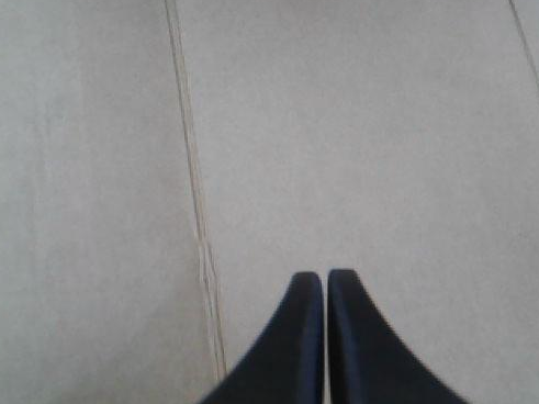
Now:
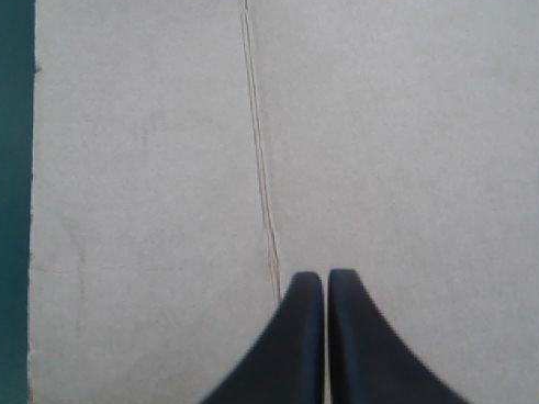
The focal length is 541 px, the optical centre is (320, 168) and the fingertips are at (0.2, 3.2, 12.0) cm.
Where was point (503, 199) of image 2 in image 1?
[450, 204]
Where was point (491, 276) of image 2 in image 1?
[442, 283]
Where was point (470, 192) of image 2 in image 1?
[419, 197]
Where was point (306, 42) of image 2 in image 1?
[243, 26]
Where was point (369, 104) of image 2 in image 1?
[314, 100]
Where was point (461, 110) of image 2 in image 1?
[408, 112]
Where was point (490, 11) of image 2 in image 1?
[431, 12]
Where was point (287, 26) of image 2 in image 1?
[224, 11]
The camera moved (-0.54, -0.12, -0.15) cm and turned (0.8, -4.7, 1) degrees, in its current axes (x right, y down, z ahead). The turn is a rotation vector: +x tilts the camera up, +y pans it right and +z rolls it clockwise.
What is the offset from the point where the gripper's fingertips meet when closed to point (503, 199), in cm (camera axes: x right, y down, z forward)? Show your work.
In image 1: (450, 204)
Lens distortion: too large to triangulate
Depth by eye ~ 26.4 cm
Right of the camera = (x - centre x) * depth / focal length = (503 - 320) * 26.4 / 541 = 8.9 cm
Down from the camera = (y - centre y) * depth / focal length = (199 - 168) * 26.4 / 541 = 1.5 cm
From the fingertips = (right, down, depth) - fingertips = (8.9, 1.5, 26.4) - (0.2, 3.2, 12.0) = (8.7, -1.7, 14.4) cm
Is that point where the fingertips would close? no
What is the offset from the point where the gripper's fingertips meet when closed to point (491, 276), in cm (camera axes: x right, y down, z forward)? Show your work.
In image 1: (442, 283)
Lens distortion: too large to triangulate
Depth by eye ~ 25.3 cm
Right of the camera = (x - centre x) * depth / focal length = (491 - 320) * 25.3 / 541 = 8.0 cm
Down from the camera = (y - centre y) * depth / focal length = (276 - 168) * 25.3 / 541 = 5.1 cm
From the fingertips = (right, down, depth) - fingertips = (8.0, 5.1, 25.3) - (0.2, 3.2, 12.0) = (7.8, 1.9, 13.3) cm
Is that point where the fingertips would close? no
